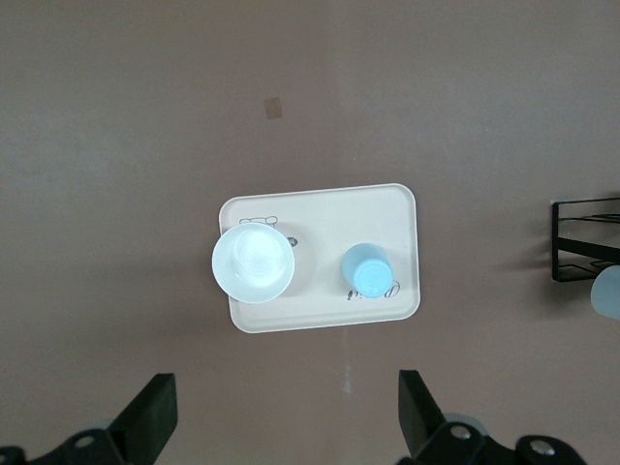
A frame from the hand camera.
[request] For the white bowl at x=253, y=263 to reach the location of the light blue cup at x=366, y=270, what distances along the camera's left/right, up/down and forward/back are needed? Answer in meters.
[reply] Right by 0.166 metres; down by 0.004 metres; back by 0.071 metres.
[request] Is the white bowl at x=253, y=263 too wide relative to a 0.23 metres gripper opening? Answer yes or no.
[reply] No.
